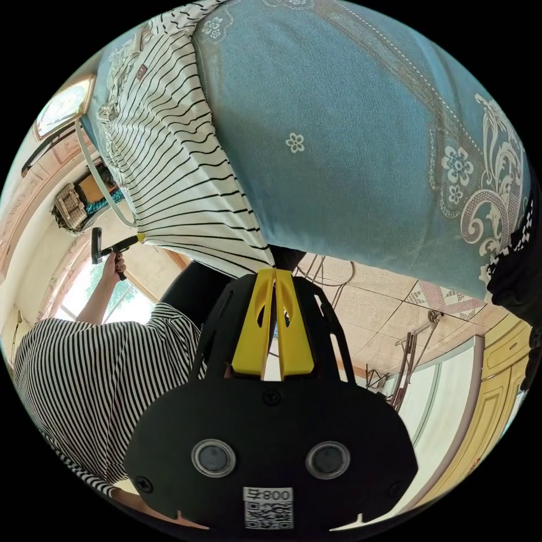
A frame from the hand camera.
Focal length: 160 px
Estimate how far from the lens the point at (241,356) is.
A) 0.6in
B) 2.5in
C) 1.2in
=> B)
I'd like to know the distance between the point at (293,234) and the point at (241,356).
A) 6.3in
B) 4.0in
=> A)
Out of the point at (345,387) and the point at (293,234), which is closer in?
A) the point at (345,387)
B) the point at (293,234)
=> A)
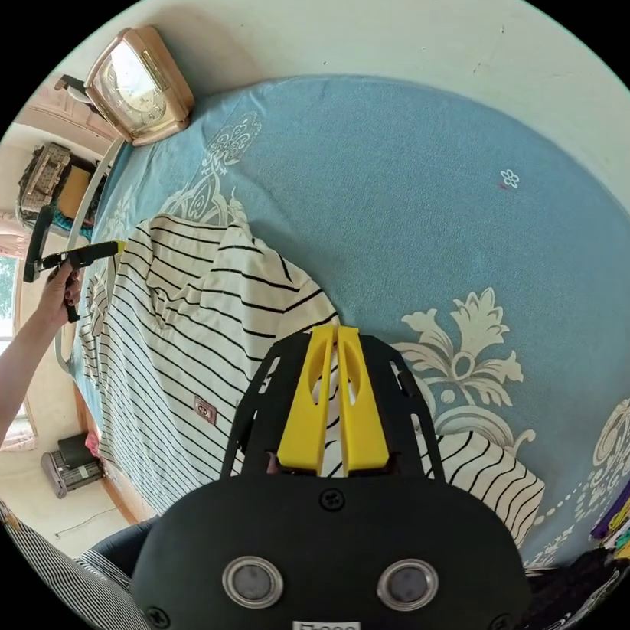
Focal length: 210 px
Estimate how far from the lens the point at (445,160) is.
A) 3.9in
B) 6.3in
C) 10.0in
=> B)
I'd like to know the distance between the point at (445,160) and the point at (278,264).
A) 13.0in
B) 4.7in
C) 21.8in
D) 7.8in
=> D)
Out of the point at (153,341) and the point at (240,266), which is closer in?
A) the point at (240,266)
B) the point at (153,341)
=> A)
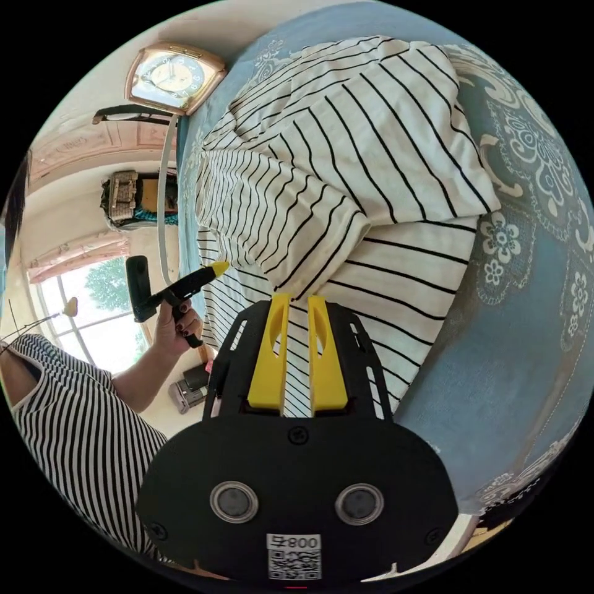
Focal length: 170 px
Estimate how far from the lens the point at (411,402) is.
A) 2.6in
B) 5.5in
=> B)
I'd like to know the distance between the point at (411,402) and the point at (215,174).
A) 19.8in
B) 10.4in
=> A)
Out of the point at (335,257) and the point at (185,340), which is closer in?
A) the point at (185,340)
B) the point at (335,257)
=> B)
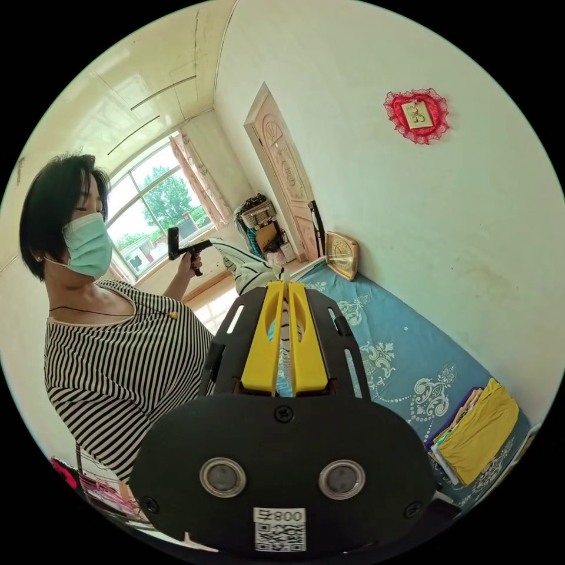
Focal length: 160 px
Estimate how far from the lens the point at (209,303) is.
A) 62.0in
B) 263.0in
C) 127.7in
=> C)
I'd like to know the distance between the point at (173,185) and the point at (418,268).
A) 153.2in
B) 80.8in
C) 290.4in
=> A)
Out of the point at (389,229) and the point at (173,185), which is closer in?
A) the point at (173,185)
B) the point at (389,229)
=> B)
